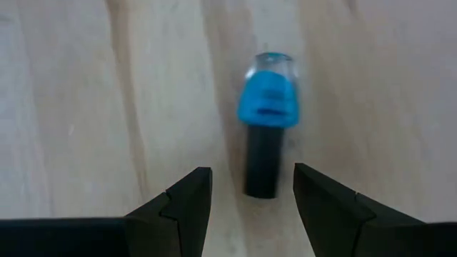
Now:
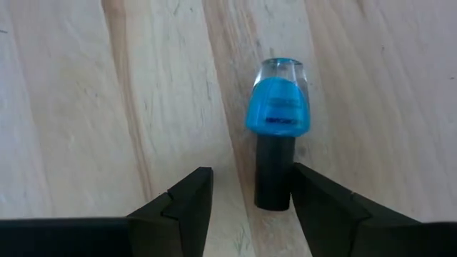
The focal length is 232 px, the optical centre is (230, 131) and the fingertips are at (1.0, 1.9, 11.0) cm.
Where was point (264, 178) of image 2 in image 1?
[254, 167]
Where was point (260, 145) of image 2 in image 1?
[251, 136]
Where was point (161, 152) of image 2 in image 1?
[156, 144]
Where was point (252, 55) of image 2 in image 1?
[247, 49]
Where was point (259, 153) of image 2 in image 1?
[250, 143]
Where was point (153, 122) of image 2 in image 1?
[149, 113]
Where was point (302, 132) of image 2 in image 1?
[292, 123]
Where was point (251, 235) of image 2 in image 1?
[240, 225]
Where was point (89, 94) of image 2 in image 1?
[90, 85]
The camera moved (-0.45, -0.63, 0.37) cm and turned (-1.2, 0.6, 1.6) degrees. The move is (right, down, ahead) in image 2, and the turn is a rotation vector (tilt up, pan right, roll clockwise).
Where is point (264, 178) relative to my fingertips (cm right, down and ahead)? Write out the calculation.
Match in image 1: (254, 167)
Lens distortion: small
With the camera's turn undone = (254, 167) rotated by (1.2, -0.6, -1.6) degrees = (252, 161)
Shift in y = 161 - 178 = -17 px
Pixels from centre = 161 - 131 = 30 px
Depth = (focal length * move down - pixels from centre * move ahead) / shift = (232 * (-0.63) - 30 * 0.37) / (-17) = (-146.16 - 11.1) / (-17) = -157.26 / (-17) = 9.3 cm
Right of the camera = (x - centre x) * depth / focal length = (264 - 230) * 9.3 / 232 = 1.4 cm
Down from the camera = (y - centre y) * depth / focal length = (178 - 131) * 9.3 / 232 = 1.9 cm
From the fingertips = (right, down, depth) - fingertips = (1.4, 1.9, 9.3) - (1.0, 1.9, 11.0) = (0.4, 0.0, -1.7) cm
If I closed now, would that point be between the fingertips? yes
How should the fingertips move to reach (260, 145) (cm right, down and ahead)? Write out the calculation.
Match in image 1: (251, 136)
Lens distortion: small
With the camera's turn undone = (251, 136) rotated by (1.2, -0.6, -1.6) degrees = (249, 131)
Shift in y = 131 - 145 = -14 px
Pixels from centre = 131 - 131 = 0 px
Depth = (focal length * move down - pixels from centre * move ahead) / shift = (232 * (-0.63) - 0 * 0.37) / (-14) = (-146.16 - 0) / (-14) = -146.16 / (-14) = 10.4 cm
Right of the camera = (x - centre x) * depth / focal length = (260 - 230) * 10.4 / 232 = 1.3 cm
Down from the camera = (y - centre y) * depth / focal length = (145 - 131) * 10.4 / 232 = 0.6 cm
From the fingertips = (right, down, depth) - fingertips = (1.3, 0.6, 10.4) - (1.0, 1.9, 11.0) = (0.3, -1.3, -0.6) cm
If I closed now, would that point be between the fingertips? maybe
